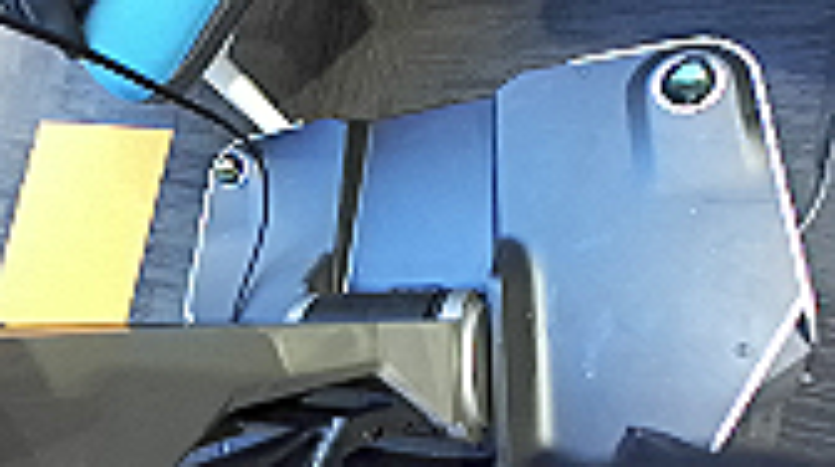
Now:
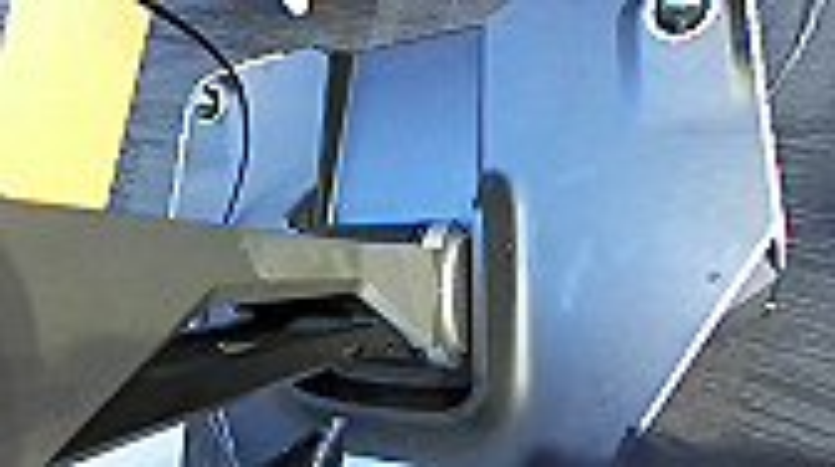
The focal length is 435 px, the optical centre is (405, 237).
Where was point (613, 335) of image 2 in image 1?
[640, 409]
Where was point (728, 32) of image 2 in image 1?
[736, 104]
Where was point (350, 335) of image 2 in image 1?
[370, 417]
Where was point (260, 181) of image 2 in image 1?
[280, 242]
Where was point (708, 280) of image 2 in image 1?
[737, 353]
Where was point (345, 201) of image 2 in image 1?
[361, 264]
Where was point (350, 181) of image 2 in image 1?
[367, 243]
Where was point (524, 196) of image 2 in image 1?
[540, 263]
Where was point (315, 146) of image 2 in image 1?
[333, 211]
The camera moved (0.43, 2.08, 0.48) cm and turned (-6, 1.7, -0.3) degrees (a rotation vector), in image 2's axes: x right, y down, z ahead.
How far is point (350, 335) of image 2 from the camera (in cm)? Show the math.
Match in image 1: (370, 417)
Lens distortion: small
Corrected for the turn = (370, 417) rotated by (6, -1.7, 0.3) degrees = (358, 366)
Parallax in y = 366 − 335 = 31 px
Pixels from centre = 366 − 237 = 129 px
Depth = (focal length × move down − pixels from centre × move ahead) / parallax = (435 × 2.08 − 129 × 0.48) / 31 = (904.8 − 61.92) / 31 = 842.88 / 31 = 27.2 cm
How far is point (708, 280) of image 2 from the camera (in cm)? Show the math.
Match in image 1: (737, 353)
Lens distortion: small
Corrected for the turn = (737, 353) rotated by (6, -1.7, 0.3) degrees = (710, 305)
Parallax in y = 305 − 280 = 25 px
Pixels from centre = 305 − 237 = 68 px
Depth = (focal length × move down − pixels from centre × move ahead) / parallax = (435 × 2.08 − 68 × 0.48) / 25 = (904.8 − 32.64) / 25 = 872.16 / 25 = 34.9 cm
